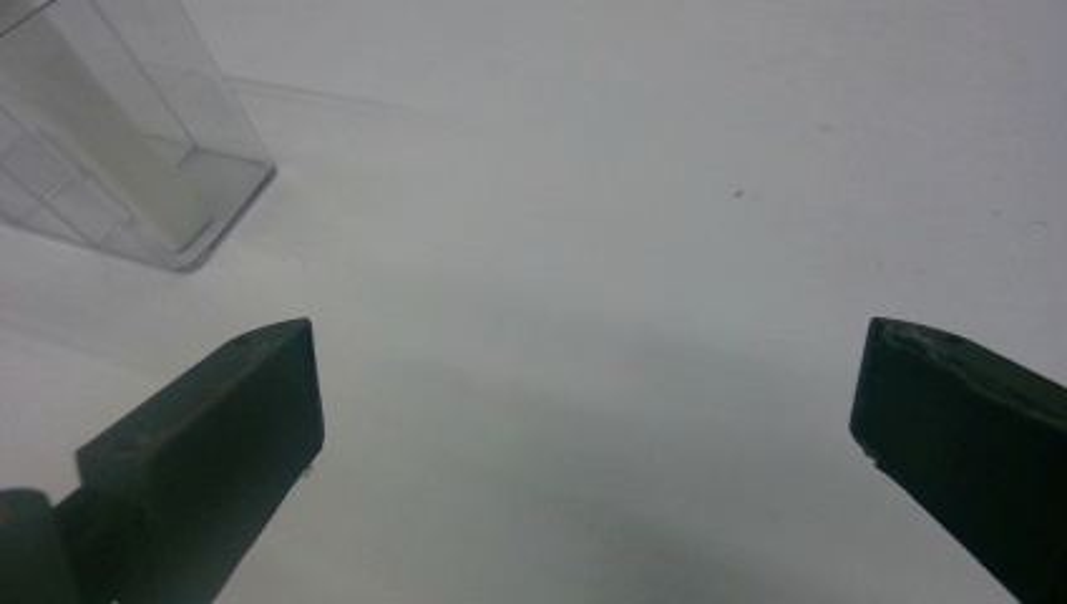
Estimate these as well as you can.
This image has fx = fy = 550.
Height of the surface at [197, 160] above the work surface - 1.0 inches
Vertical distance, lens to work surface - 5.9 inches
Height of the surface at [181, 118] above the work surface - 1.7 inches
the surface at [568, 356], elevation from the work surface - 0.0 inches
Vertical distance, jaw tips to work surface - 2.1 inches
